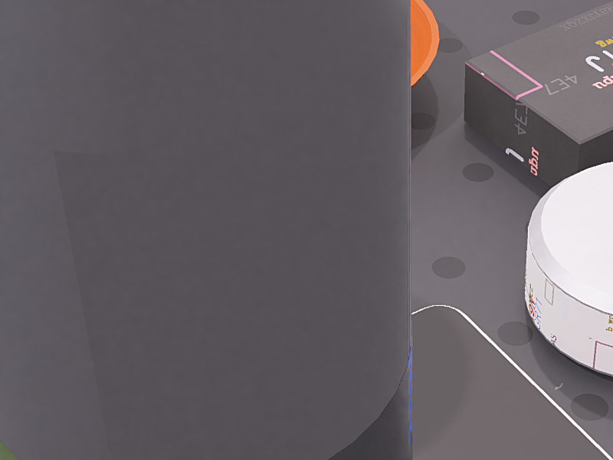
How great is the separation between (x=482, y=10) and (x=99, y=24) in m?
0.49

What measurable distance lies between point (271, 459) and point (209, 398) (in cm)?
2.1

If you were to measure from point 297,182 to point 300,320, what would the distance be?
2.8cm

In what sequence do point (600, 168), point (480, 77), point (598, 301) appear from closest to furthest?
point (598, 301)
point (600, 168)
point (480, 77)

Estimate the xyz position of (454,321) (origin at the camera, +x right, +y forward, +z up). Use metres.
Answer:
(0.050, 0.521, -0.031)

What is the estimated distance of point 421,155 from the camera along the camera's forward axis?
0.61m

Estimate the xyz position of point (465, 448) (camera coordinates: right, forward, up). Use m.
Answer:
(0.049, 0.476, -0.068)

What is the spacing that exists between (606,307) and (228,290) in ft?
0.88

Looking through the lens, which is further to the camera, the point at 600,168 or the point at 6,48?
the point at 600,168

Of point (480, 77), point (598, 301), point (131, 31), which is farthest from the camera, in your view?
point (480, 77)

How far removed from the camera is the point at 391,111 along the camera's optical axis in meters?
0.25

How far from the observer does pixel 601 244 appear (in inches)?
19.99

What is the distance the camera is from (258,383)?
0.848 ft

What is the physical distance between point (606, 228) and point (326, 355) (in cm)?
26.9

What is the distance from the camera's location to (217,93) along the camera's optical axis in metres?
0.22

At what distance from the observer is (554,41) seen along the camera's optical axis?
0.61m

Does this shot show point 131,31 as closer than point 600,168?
Yes

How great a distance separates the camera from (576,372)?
0.51 metres

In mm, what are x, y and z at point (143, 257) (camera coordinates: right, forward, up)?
(-25, 237, -4)

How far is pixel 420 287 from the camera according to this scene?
0.55 metres

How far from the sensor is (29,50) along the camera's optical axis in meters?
0.22

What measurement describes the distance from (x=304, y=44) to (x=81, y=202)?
0.04 meters
